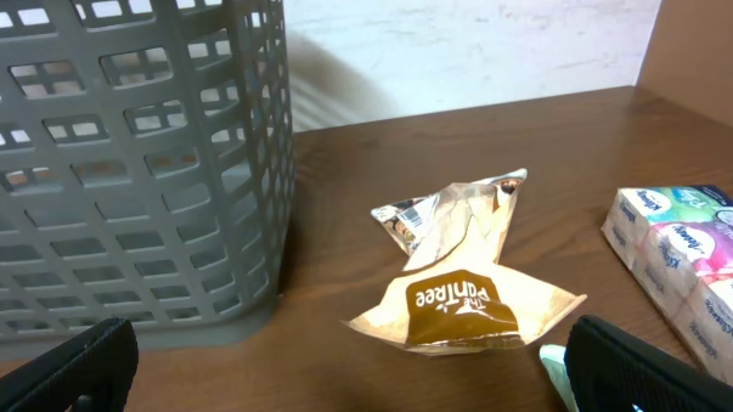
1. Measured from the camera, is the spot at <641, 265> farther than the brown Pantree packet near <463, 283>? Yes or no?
yes
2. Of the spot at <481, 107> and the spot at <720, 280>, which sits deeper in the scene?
the spot at <481, 107>
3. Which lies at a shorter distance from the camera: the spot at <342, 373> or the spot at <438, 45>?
the spot at <342, 373>
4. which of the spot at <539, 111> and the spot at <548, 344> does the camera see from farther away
the spot at <539, 111>
